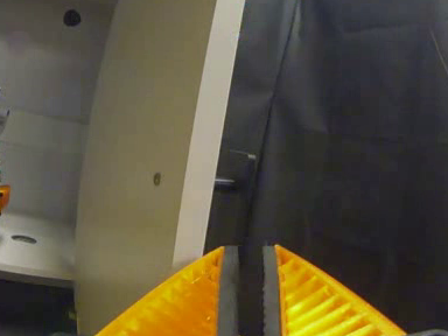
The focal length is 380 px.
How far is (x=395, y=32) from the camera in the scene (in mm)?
1011

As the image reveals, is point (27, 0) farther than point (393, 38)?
No

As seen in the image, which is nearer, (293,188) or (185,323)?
(185,323)

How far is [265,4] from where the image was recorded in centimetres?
126.5

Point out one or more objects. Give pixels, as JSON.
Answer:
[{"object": "open cabinet door", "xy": [167, 91]}]

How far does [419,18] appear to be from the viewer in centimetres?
92.9

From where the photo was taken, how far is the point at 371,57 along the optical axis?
109.3cm

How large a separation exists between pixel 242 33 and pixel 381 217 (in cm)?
85.2

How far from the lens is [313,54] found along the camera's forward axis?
1309 mm

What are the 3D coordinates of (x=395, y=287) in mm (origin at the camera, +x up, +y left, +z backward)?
(-438, -489, -1000)

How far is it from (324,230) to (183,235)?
3.802 ft

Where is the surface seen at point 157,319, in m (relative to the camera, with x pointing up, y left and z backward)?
(-0.052, 0.020, -0.102)

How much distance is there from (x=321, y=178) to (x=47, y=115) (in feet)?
2.96

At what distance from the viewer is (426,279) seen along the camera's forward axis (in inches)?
36.20

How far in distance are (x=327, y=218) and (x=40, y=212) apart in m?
0.89

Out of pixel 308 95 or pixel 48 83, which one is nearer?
pixel 48 83

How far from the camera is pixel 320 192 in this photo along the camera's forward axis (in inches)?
49.96

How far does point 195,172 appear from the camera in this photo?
6.31 inches
